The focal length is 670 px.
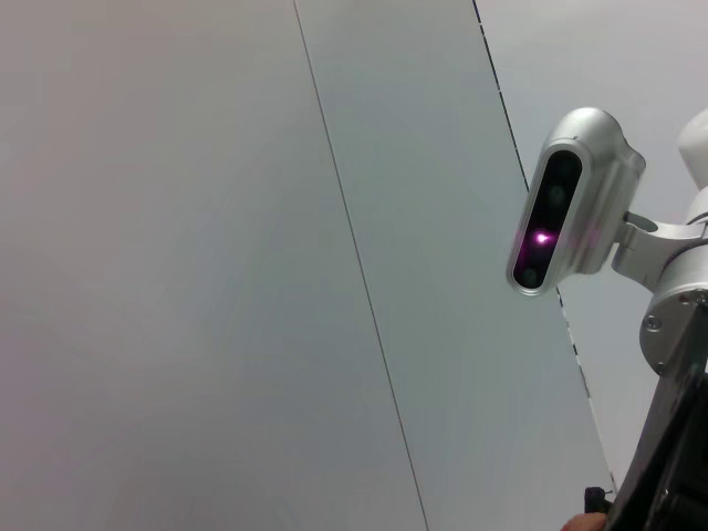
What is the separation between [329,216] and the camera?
1.963 ft

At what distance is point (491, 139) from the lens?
33.39 inches

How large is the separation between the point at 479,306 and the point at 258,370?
0.318m

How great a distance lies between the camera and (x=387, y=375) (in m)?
0.604

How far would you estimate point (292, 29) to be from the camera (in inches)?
24.39

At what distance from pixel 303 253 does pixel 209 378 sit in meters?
0.143

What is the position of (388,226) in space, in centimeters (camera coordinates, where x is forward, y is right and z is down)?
(65.7, 4.1, -4.1)

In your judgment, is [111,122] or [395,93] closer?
[111,122]

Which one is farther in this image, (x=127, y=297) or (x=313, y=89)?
(x=313, y=89)

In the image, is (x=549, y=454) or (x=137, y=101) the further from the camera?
(x=549, y=454)

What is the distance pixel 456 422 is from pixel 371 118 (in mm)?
311

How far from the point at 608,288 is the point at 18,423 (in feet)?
2.273

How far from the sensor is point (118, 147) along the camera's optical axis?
18.25 inches

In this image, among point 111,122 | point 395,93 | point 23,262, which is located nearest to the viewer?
point 23,262

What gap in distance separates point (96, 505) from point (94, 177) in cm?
20.5

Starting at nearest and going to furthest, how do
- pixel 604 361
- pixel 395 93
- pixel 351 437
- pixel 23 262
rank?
pixel 23 262, pixel 351 437, pixel 395 93, pixel 604 361

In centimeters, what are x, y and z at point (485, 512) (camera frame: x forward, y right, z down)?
(65.5, 13.3, 23.6)

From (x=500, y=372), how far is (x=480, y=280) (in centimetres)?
10.3

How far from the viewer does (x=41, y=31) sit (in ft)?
1.455

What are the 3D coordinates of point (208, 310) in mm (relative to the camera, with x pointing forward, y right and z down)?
(483, -99, 30)

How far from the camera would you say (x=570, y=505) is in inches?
30.35

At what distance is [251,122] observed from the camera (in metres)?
0.557

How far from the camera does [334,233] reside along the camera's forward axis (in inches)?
23.51
